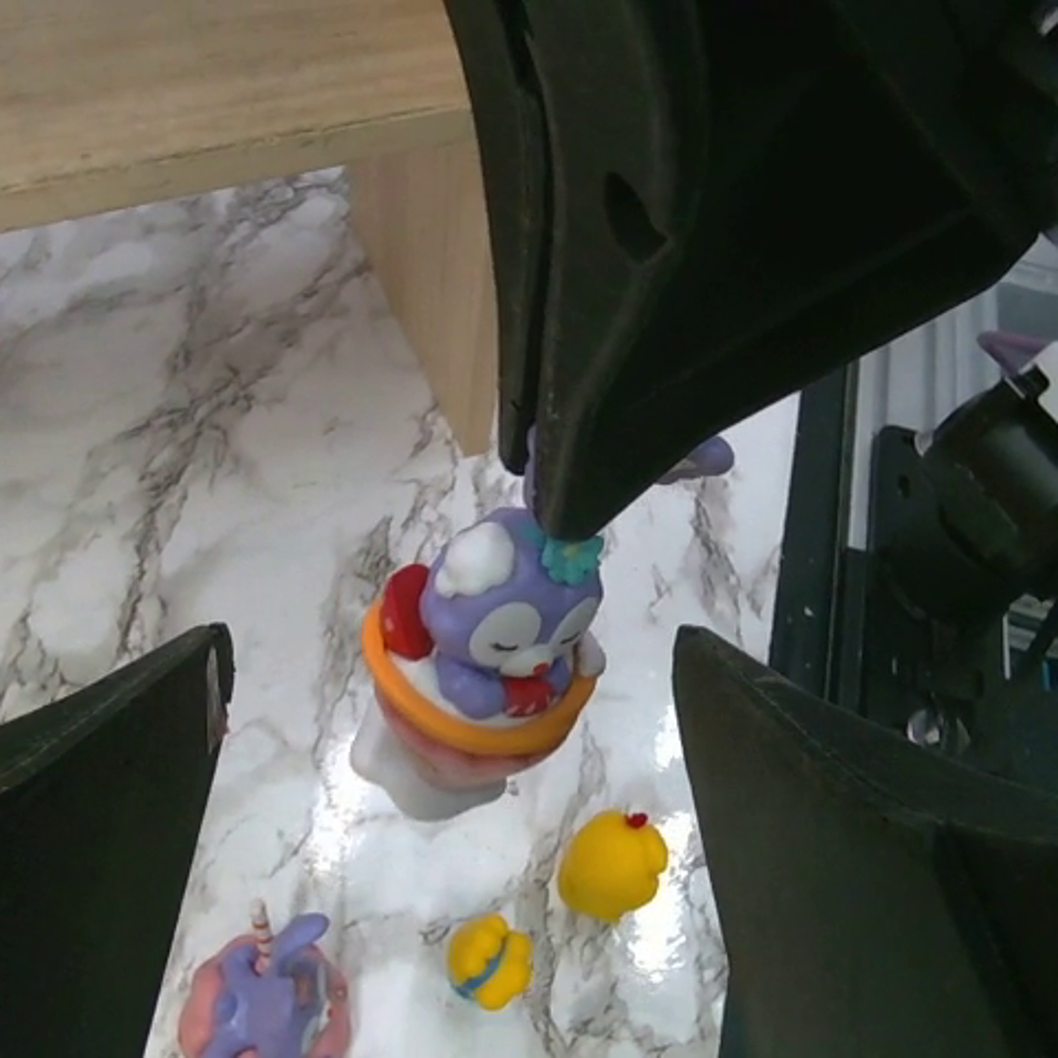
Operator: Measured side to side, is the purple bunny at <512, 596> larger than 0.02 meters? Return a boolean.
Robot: true
